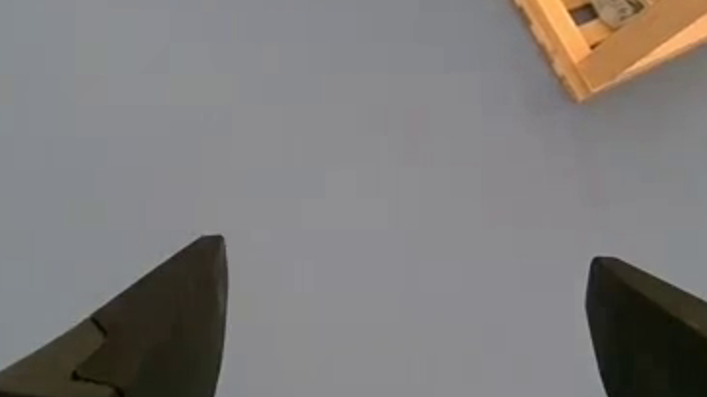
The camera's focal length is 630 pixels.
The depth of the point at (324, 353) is 303 mm.
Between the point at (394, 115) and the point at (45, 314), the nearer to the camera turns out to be the point at (45, 314).
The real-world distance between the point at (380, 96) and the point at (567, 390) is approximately 183 mm.
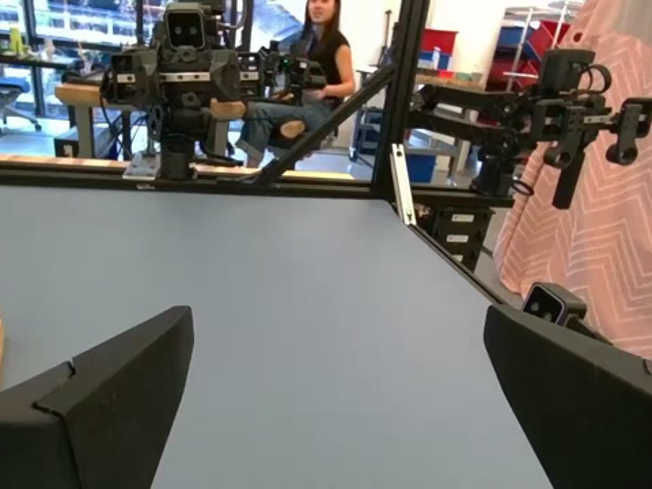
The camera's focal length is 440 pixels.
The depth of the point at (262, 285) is 496 mm.
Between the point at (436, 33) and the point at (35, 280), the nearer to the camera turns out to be the point at (35, 280).
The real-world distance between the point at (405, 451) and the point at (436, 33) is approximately 3743 mm.
